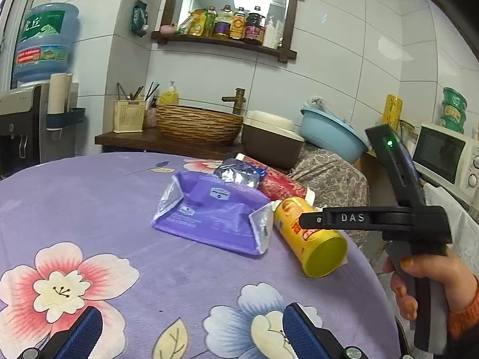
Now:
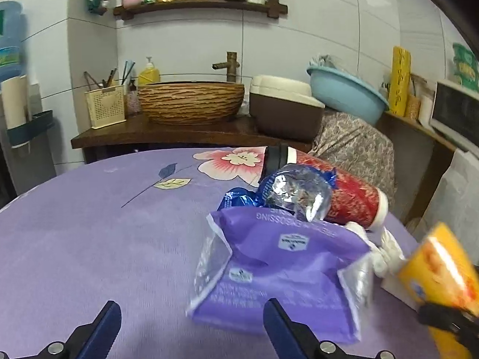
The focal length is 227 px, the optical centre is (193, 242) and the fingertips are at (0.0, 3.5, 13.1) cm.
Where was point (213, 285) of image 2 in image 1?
[168, 209]
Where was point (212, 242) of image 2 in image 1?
[172, 187]
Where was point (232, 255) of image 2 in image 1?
[183, 198]
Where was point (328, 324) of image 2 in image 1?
[240, 243]
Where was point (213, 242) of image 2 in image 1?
[172, 187]
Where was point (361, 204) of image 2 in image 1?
[288, 194]
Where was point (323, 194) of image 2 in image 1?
[255, 181]
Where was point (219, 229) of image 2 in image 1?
[177, 180]
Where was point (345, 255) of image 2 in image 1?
[254, 206]
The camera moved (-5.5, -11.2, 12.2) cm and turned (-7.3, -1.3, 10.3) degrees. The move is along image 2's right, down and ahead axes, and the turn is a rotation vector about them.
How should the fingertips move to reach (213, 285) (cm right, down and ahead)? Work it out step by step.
In image 1: (168, 209)
Lens distortion: small
Without the rotation = (168, 209) rotated by (7.3, 1.3, -10.3) degrees = (164, 184)
Disparity in y = 184 - 285 = -101 px
Pixels from centre = 184 - 242 = -58 px
Depth = (focal length * move down - pixels from centre * move ahead) / disparity = (227 * (-11.2) - (-58) * 12.2) / (-101) = (-2542.4 - (-707.6)) / (-101) = -1834.8 / (-101) = 18.2 cm
Right of the camera = (x - centre x) * depth / focal length = (213 - 193) * 18.2 / 227 = 1.6 cm
Down from the camera = (y - centre y) * depth / focal length = (285 - 242) * 18.2 / 227 = 3.4 cm
Offset = (right, down, depth) - fingertips = (1.6, 3.4, 18.2) - (0.0, 3.5, 13.1) = (1.6, -0.1, 5.1) cm
Between the fingers? no
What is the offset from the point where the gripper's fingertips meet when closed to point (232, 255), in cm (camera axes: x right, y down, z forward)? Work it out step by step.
In image 1: (183, 198)
Lens distortion: small
Without the rotation = (183, 198) rotated by (7.3, 1.3, -10.3) degrees = (177, 169)
Disparity in y = 169 - 255 = -86 px
Pixels from centre = 169 - 242 = -73 px
Depth = (focal length * move down - pixels from centre * move ahead) / disparity = (227 * (-11.2) - (-73) * 12.2) / (-86) = (-2542.4 - (-890.6)) / (-86) = -1651.8 / (-86) = 19.2 cm
Right of the camera = (x - centre x) * depth / focal length = (232 - 193) * 19.2 / 227 = 3.3 cm
Down from the camera = (y - centre y) * depth / focal length = (255 - 242) * 19.2 / 227 = 1.1 cm
Offset = (right, down, depth) - fingertips = (3.3, 1.1, 19.2) - (0.0, 3.5, 13.1) = (3.3, -2.4, 6.1) cm
Between the fingers? no
